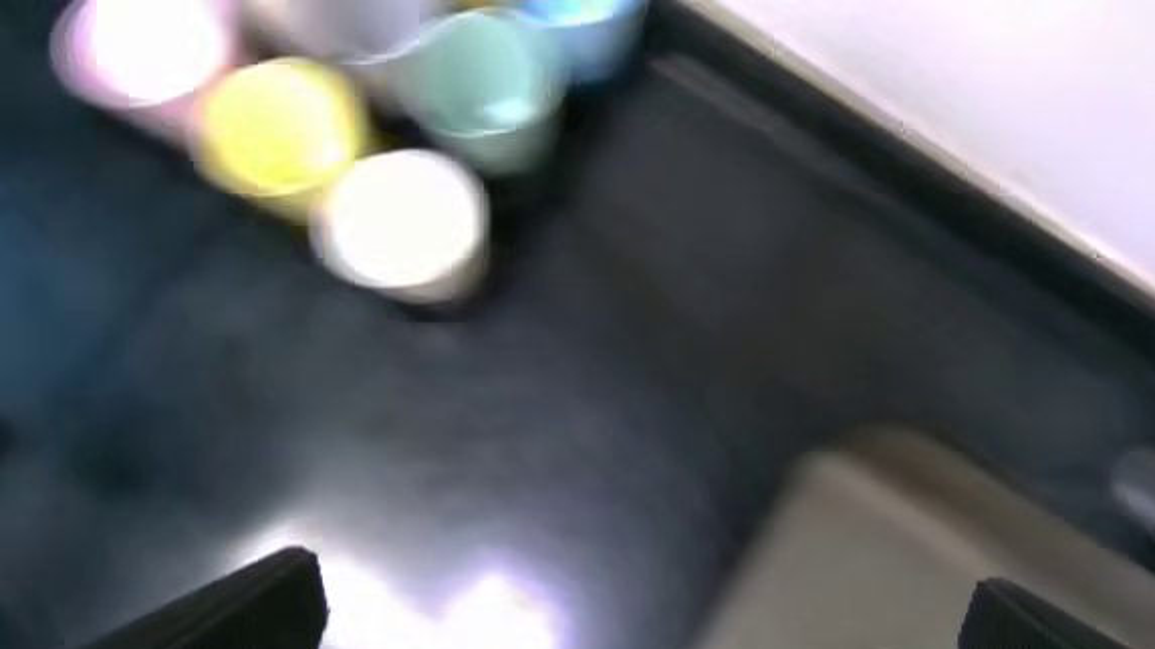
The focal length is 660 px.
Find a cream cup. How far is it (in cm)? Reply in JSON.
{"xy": [408, 224], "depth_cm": 35.2}
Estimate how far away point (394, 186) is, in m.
0.352
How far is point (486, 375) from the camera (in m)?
0.430
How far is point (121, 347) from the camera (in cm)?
41.5
